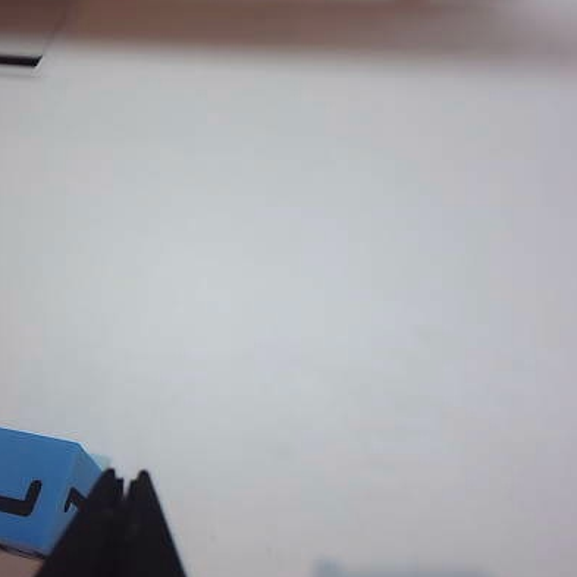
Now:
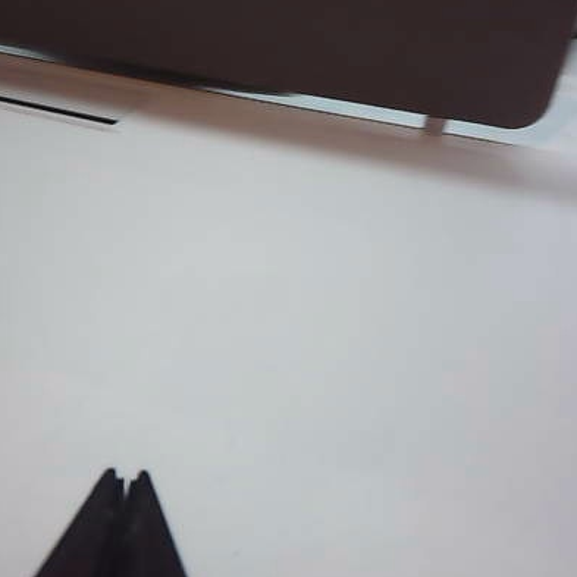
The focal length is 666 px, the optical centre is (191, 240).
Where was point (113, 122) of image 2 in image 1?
[36, 61]
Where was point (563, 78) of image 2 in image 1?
out of view
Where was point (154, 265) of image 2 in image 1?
[107, 286]
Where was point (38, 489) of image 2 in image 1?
out of view
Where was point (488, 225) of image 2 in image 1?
[483, 133]
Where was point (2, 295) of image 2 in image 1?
out of view
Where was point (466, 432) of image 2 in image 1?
[461, 468]
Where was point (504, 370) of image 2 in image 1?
[503, 366]
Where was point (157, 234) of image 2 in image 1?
[105, 236]
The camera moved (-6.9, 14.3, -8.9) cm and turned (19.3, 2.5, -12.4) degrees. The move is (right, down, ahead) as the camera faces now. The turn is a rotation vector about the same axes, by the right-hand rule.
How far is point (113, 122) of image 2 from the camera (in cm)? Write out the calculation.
In image 1: (36, 61)
Lens distortion: small
Corrected for the turn = (36, 61) rotated by (-19.3, -2.5, 12.4) degrees = (29, 256)
Parallax in y = 256 - 122 = 134 px
Pixels from centre = 256 - 240 = 16 px
Depth = (focal length * move down - pixels from centre * move ahead) / parallax = (666 * 14.3 - 16 * (-8.9)) / 134 = (9523.8 - (-142.4)) / 134 = 9666.2 / 134 = 72.1 cm
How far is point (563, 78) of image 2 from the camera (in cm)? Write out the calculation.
In image 1: out of view, so can't triangulate
Estimated depth ≈ 89.4 cm
